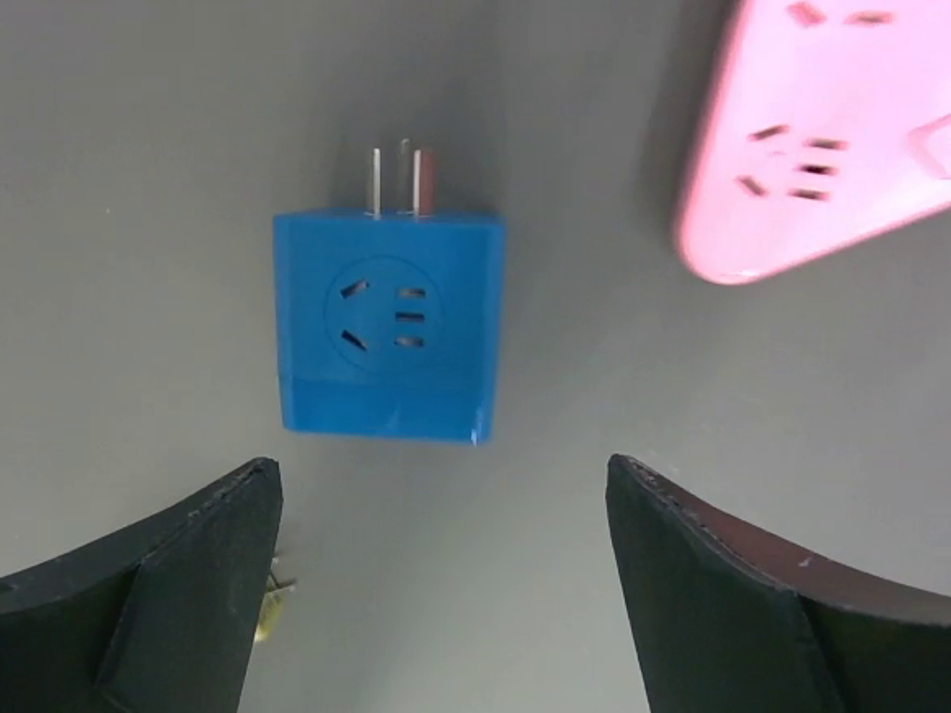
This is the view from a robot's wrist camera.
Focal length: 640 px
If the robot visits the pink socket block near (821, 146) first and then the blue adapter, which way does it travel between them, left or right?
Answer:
Left
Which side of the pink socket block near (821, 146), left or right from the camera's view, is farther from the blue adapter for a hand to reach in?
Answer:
Right
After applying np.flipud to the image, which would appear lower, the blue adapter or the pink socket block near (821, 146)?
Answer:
The pink socket block
